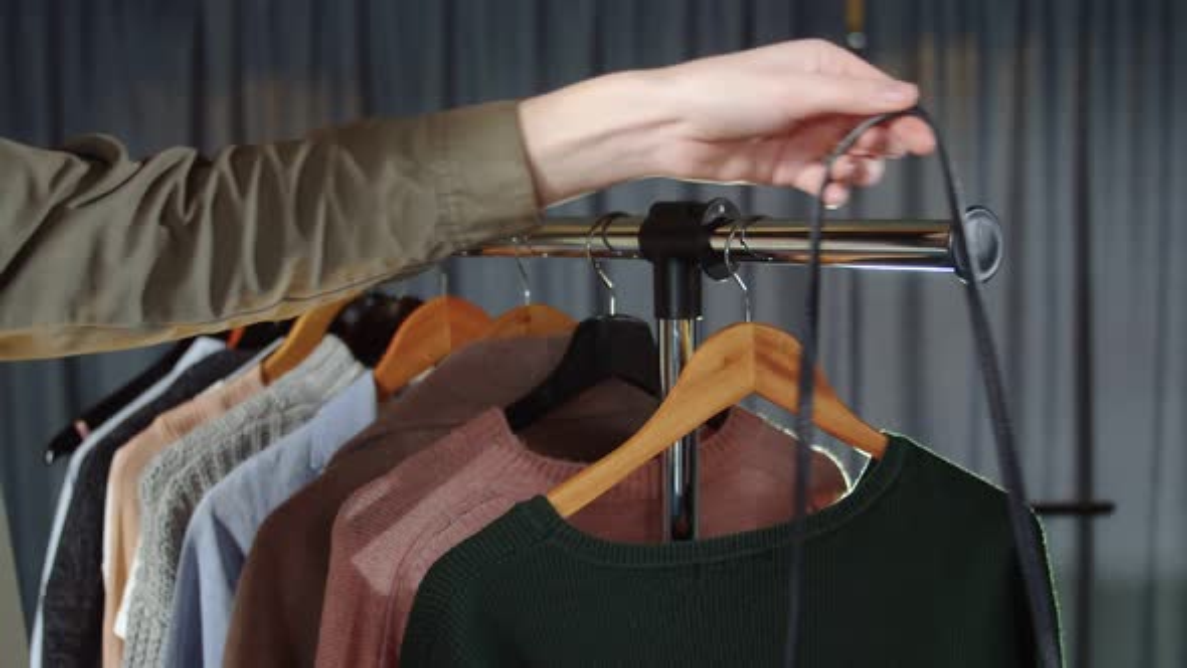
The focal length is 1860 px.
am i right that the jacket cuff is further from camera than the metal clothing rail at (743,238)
No.
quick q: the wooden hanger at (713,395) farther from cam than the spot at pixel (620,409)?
No.
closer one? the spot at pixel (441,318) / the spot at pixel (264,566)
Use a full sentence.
In this photo, of the spot at pixel (441,318) and the spot at pixel (264,566), the one closer to the camera is the spot at pixel (264,566).
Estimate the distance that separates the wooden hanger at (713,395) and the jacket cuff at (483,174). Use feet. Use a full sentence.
The vector from the wooden hanger at (713,395) to the jacket cuff at (483,174) has a length of 1.1 ft.
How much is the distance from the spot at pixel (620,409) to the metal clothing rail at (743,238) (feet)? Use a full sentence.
Measured in 3D, the distance from the spot at pixel (620,409) to the metal clothing rail at (743,238) is 1.0 ft.
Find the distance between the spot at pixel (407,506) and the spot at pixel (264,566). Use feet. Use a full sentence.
The distance of the spot at pixel (407,506) from the spot at pixel (264,566) is about 0.5 ft.
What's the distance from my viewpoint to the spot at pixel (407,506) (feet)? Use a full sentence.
The spot at pixel (407,506) has a depth from the camera of 4.1 ft.
